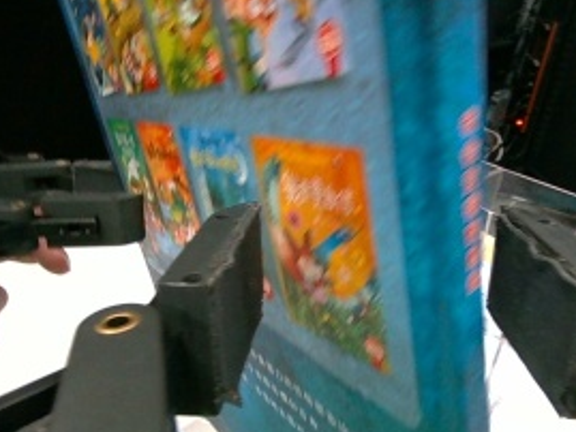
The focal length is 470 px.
### What's the range from the camera to point column 153, row 35?
(A) 48.2 cm (B) 27.5 cm (C) 84.6 cm (D) 15.6 cm
(D) 15.6 cm

### Estimate the camera's range to point column 309, row 52.
(A) 14.1 cm (B) 24.4 cm (C) 8.1 cm
(C) 8.1 cm

### How much is the distance from point column 422, row 371 to point column 153, row 35?
(A) 13.2 cm (B) 1.5 cm (C) 3.1 cm (D) 6.4 cm
(A) 13.2 cm

### the depth at point column 253, row 58?
(A) 22.6 cm (B) 9.6 cm (C) 6.2 cm (D) 14.7 cm
(B) 9.6 cm

### Can you tell if point column 422, row 371 is more than 5 cm away from the camera?
(A) No (B) Yes
(B) Yes

### How far does the camera sit from point column 574, row 287?
(A) 7.1 cm (B) 2.4 cm (C) 4.1 cm (D) 1.4 cm
(A) 7.1 cm

### What's the distance to point column 506, row 294 from the camera position?
(A) 16.1 cm (B) 9.4 cm
(B) 9.4 cm

### How far is point column 519, row 140 from me, looking through this camera?
(A) 567.1 cm (B) 268.2 cm (C) 184.4 cm (D) 390.0 cm
(C) 184.4 cm

